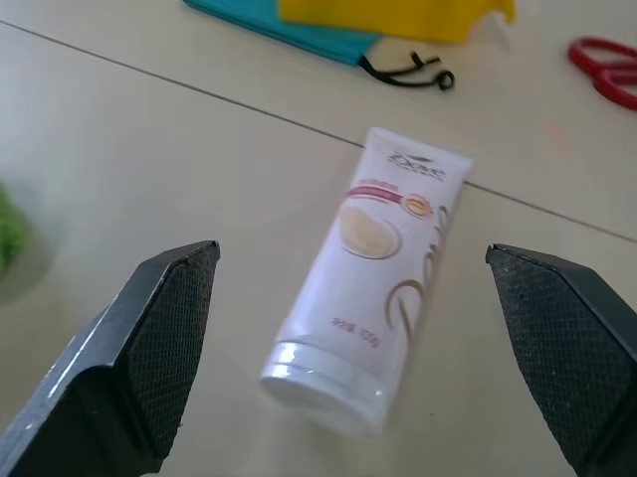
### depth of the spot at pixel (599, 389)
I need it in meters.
roughly 0.063 m

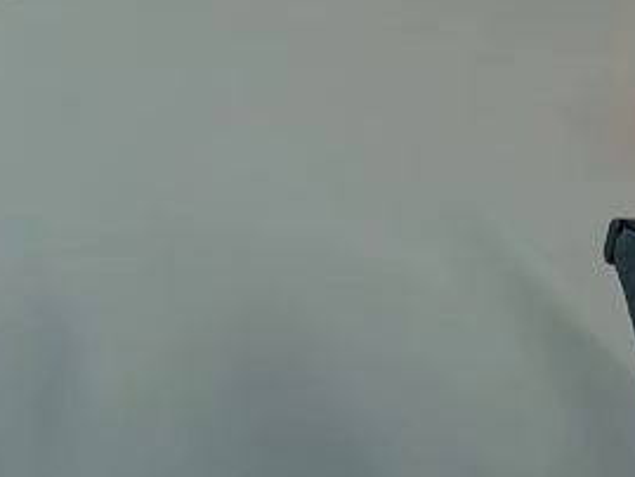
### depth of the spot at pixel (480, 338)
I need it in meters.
roughly 0.151 m

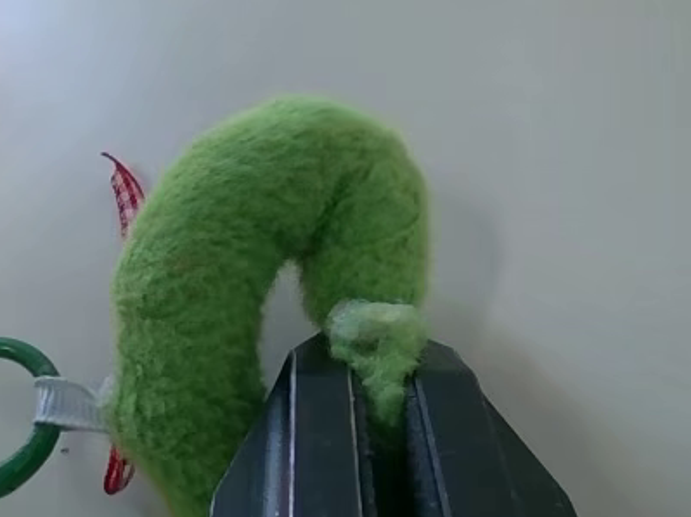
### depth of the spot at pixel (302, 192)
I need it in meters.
roughly 0.090 m

